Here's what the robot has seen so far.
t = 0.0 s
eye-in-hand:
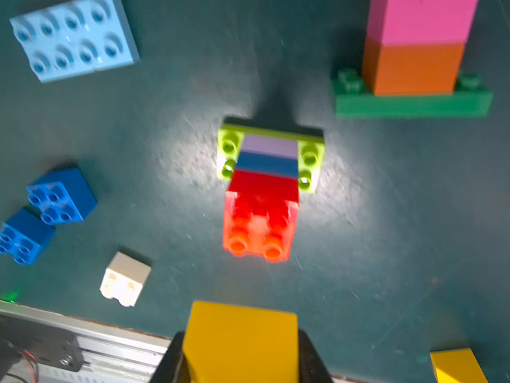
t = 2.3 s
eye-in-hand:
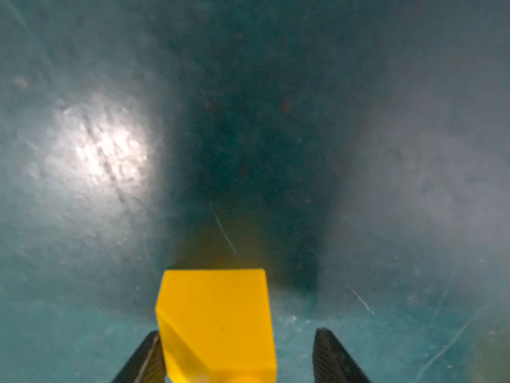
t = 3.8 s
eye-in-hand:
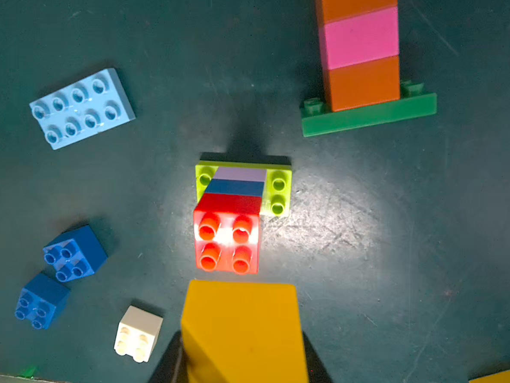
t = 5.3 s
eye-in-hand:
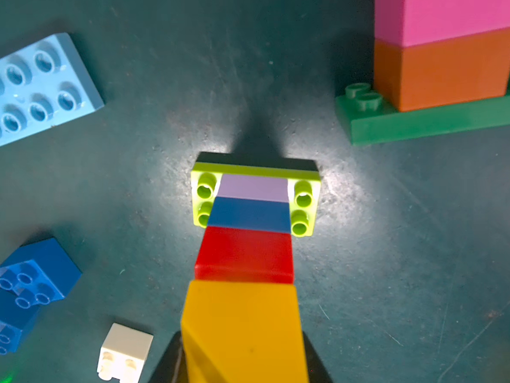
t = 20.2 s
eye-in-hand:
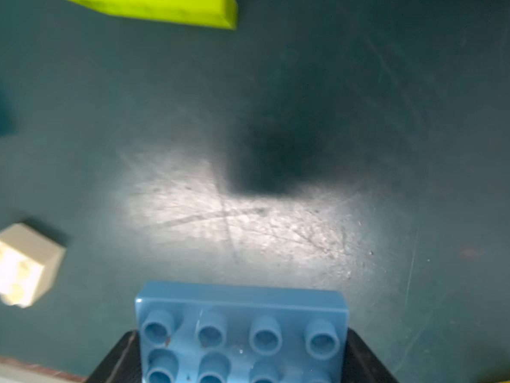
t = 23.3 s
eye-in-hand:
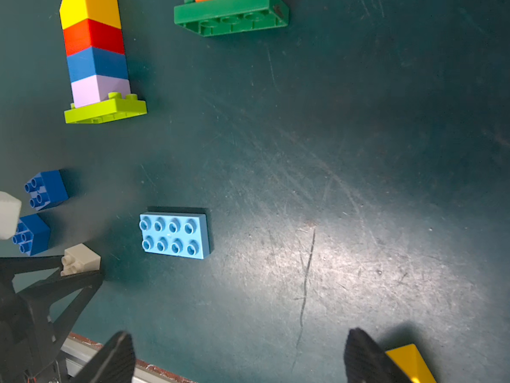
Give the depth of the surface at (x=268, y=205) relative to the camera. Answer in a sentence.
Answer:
The z-distance from the camera to the surface at (x=268, y=205) is 8.1 inches.
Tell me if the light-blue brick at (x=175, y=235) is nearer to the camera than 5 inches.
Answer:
No.
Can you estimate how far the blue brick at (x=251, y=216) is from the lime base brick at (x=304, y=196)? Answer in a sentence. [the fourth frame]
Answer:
Measured point to point, the lime base brick at (x=304, y=196) and the blue brick at (x=251, y=216) are 1.6 inches apart.
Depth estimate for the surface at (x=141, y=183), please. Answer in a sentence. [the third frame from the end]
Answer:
The surface at (x=141, y=183) has a depth from the camera of 6.2 inches.
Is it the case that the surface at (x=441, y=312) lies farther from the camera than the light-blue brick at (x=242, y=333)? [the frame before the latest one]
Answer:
Yes.
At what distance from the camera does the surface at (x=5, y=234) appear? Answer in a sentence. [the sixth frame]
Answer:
The surface at (x=5, y=234) appears at a camera distance of 8.2 inches.
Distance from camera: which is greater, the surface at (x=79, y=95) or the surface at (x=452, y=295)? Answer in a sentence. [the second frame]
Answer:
Of the two, the surface at (x=79, y=95) and the surface at (x=452, y=295), the farther is the surface at (x=452, y=295).
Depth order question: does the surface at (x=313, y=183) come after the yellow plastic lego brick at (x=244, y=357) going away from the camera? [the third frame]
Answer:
Yes.
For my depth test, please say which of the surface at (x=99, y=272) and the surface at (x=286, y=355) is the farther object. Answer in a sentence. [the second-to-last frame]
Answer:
Of the surface at (x=99, y=272) and the surface at (x=286, y=355), the one farther from the camera is the surface at (x=99, y=272).
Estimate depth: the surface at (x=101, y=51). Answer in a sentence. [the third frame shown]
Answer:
The z-distance from the camera to the surface at (x=101, y=51) is 7.1 inches.
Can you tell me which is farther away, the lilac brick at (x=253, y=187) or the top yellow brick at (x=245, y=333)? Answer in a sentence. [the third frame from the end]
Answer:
Checking the lilac brick at (x=253, y=187) against the top yellow brick at (x=245, y=333), the farther from the camera turns out to be the lilac brick.
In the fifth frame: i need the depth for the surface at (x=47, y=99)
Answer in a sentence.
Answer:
Judging by eye, the surface at (x=47, y=99) is 5.8 inches from the camera.
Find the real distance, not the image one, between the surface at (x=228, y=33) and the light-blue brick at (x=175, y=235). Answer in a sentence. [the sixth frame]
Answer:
The distance separating the surface at (x=228, y=33) and the light-blue brick at (x=175, y=235) is roughly 5.7 inches.
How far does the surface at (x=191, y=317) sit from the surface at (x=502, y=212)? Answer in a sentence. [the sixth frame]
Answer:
Measured in 3D, the distance from the surface at (x=502, y=212) to the surface at (x=191, y=317) is 8.8 inches.
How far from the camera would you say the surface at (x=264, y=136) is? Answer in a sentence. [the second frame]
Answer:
The surface at (x=264, y=136) has a depth from the camera of 2.9 inches.
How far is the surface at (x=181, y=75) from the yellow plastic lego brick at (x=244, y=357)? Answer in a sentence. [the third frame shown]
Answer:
As the crow flies, the surface at (x=181, y=75) to the yellow plastic lego brick at (x=244, y=357) is 6.3 inches.
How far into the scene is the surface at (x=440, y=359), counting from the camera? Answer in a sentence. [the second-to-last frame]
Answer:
The camera sees the surface at (x=440, y=359) at a depth of 7.2 inches.
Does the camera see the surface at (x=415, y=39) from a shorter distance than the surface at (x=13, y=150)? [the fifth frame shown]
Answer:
Yes.
